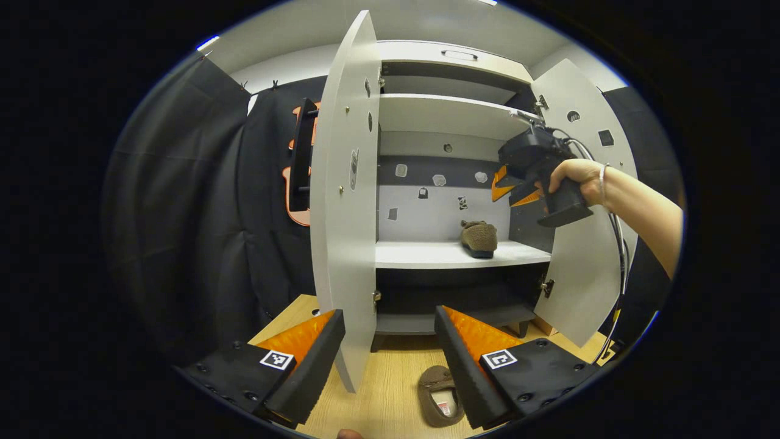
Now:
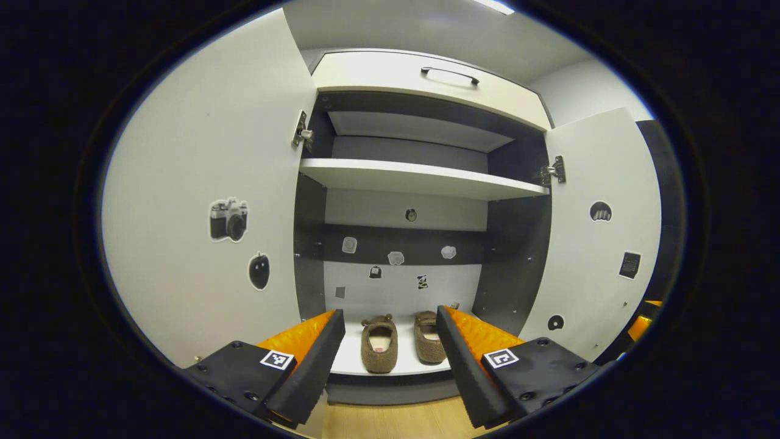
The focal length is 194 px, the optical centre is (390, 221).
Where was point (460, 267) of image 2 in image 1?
[492, 190]
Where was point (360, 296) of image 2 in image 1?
[410, 217]
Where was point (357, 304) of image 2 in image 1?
[408, 225]
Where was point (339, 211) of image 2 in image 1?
[391, 146]
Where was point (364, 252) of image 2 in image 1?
[413, 176]
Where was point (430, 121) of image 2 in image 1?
[452, 81]
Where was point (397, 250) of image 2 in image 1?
[439, 174]
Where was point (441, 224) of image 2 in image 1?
[471, 155]
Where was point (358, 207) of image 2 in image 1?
[406, 143]
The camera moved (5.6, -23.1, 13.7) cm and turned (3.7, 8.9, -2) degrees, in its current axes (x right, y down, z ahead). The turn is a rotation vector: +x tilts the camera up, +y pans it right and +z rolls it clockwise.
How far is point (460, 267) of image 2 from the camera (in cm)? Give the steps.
Match in image 1: (492, 190)
Lens distortion: too large to triangulate
Estimated depth ≈ 56.4 cm
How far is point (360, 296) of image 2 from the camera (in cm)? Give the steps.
Match in image 1: (410, 217)
Lens distortion: too large to triangulate
Estimated depth ≈ 54.3 cm
